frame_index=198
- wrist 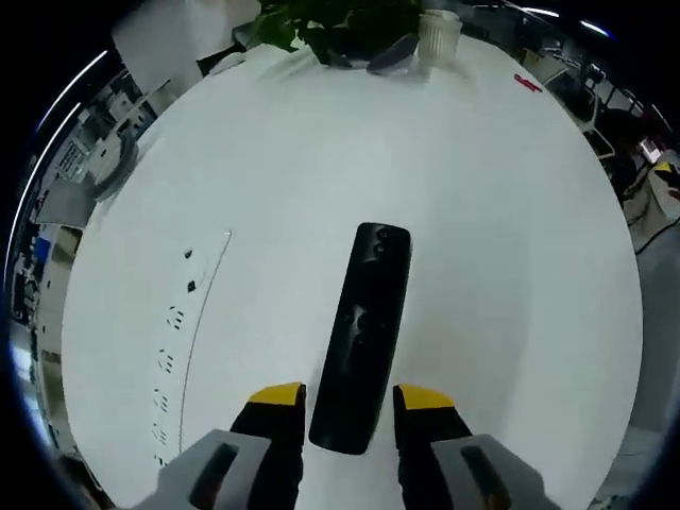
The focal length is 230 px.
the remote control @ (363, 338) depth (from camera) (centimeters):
13.1
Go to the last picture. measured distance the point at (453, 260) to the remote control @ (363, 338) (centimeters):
8.5
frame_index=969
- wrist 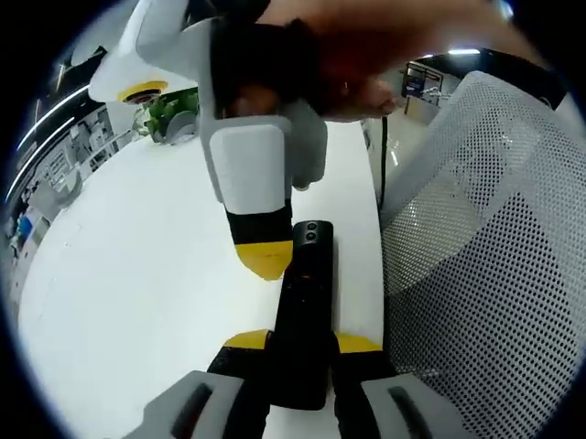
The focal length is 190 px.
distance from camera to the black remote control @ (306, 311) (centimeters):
11.0
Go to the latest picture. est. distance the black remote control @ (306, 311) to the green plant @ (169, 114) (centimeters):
61.9
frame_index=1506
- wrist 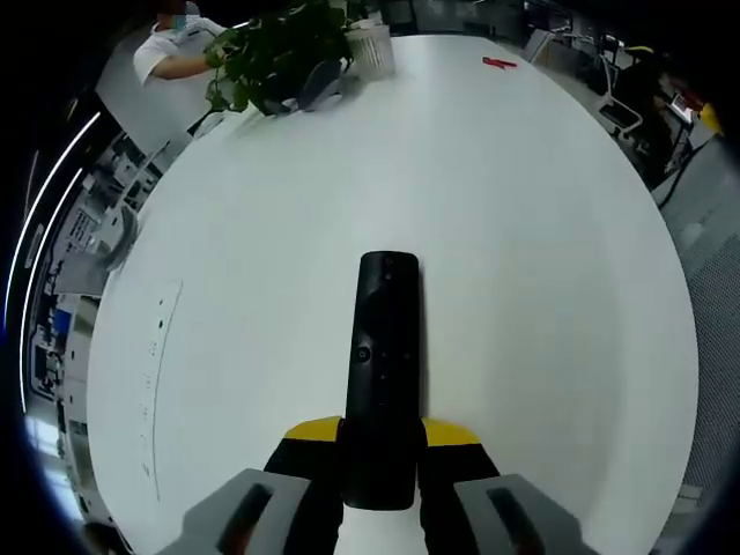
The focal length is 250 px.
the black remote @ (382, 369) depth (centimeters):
11.5
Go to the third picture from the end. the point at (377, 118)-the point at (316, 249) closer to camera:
point at (316, 249)
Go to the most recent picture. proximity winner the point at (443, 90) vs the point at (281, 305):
point at (281, 305)
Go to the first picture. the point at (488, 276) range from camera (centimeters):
14.5
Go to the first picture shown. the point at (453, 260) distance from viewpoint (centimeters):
15.2
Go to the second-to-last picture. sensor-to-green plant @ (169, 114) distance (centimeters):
38.7
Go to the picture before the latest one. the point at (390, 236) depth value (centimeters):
19.1
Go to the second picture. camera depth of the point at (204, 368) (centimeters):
10.0
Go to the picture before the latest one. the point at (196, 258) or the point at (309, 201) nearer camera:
point at (196, 258)
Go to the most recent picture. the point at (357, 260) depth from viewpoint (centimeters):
17.8
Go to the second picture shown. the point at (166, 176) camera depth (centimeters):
28.8
